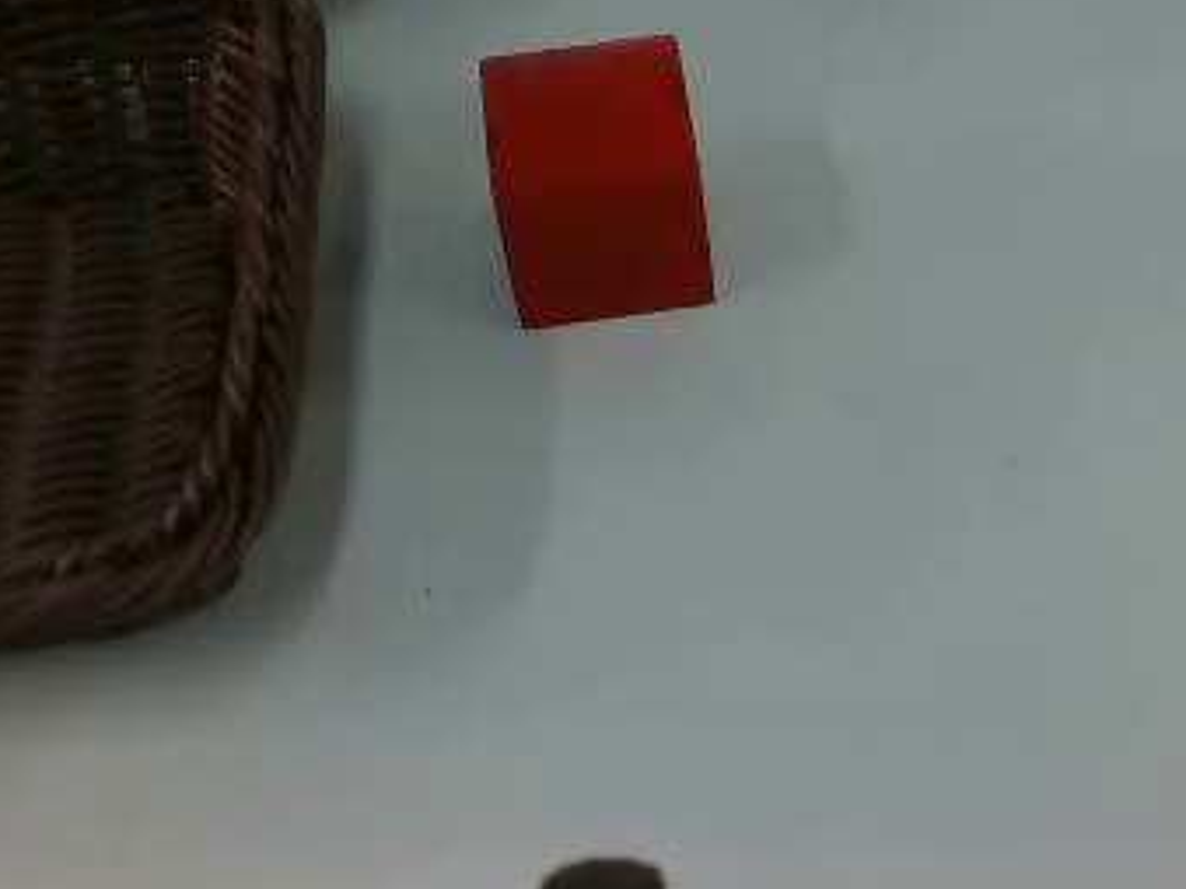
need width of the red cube From the image, the width of the red cube is estimated at 48 millimetres.
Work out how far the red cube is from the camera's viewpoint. Along the camera's viewing axis, the red cube is 498 millimetres out.
